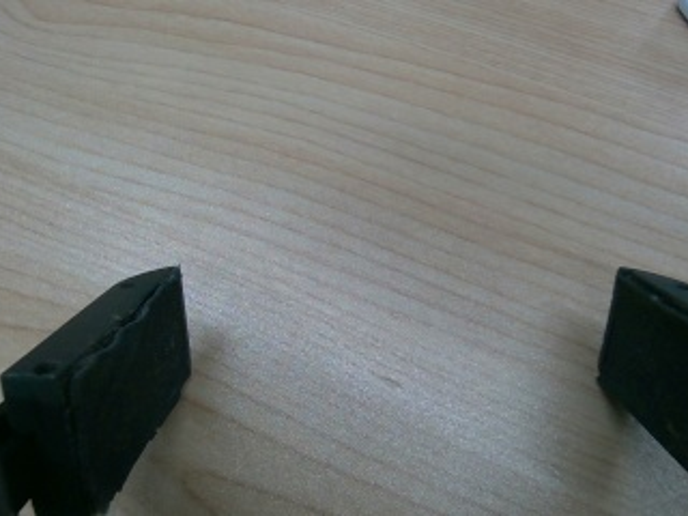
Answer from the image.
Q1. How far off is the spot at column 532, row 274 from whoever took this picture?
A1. 4.2in, roughly.

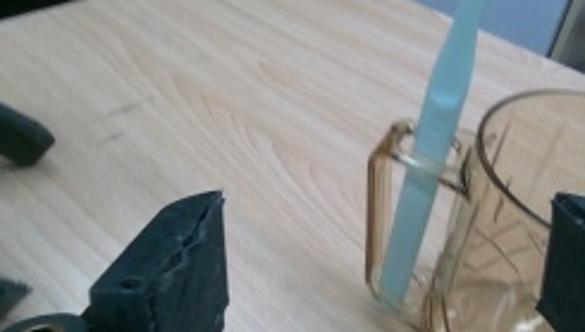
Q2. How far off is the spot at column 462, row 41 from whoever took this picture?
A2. 5.9in, roughly.

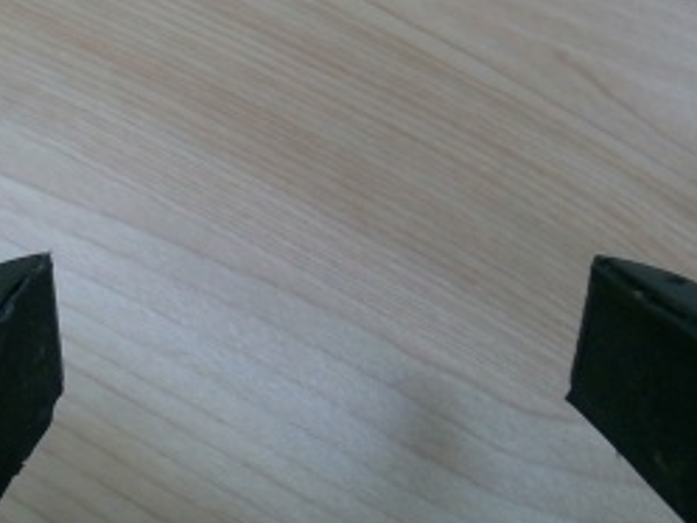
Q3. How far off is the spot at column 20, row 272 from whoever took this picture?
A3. 3.1in, roughly.

